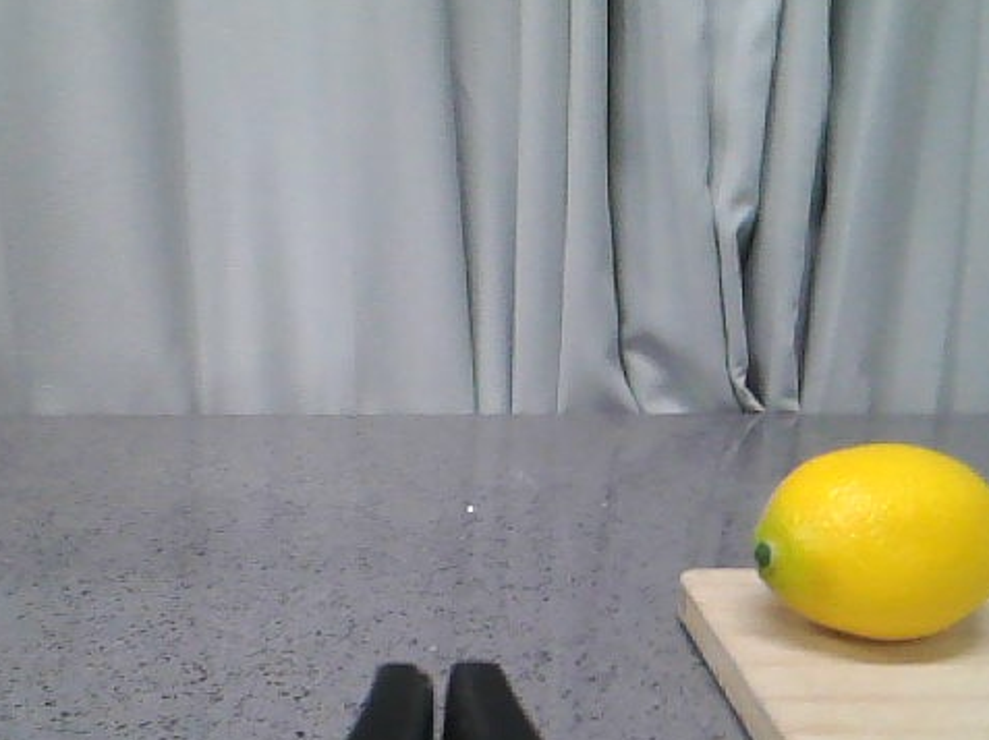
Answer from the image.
For someone looking through this camera's viewfinder, is the lemon on their right or left?

Right

If this photo were flipped vertically, which side would the lemon be on, left or right?

Right

